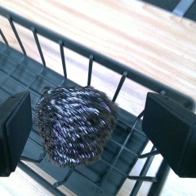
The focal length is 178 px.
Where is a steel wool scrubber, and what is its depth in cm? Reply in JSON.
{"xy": [76, 124], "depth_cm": 10.9}
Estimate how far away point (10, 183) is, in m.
0.187
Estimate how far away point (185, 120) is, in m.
0.071
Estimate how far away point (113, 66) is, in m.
0.124
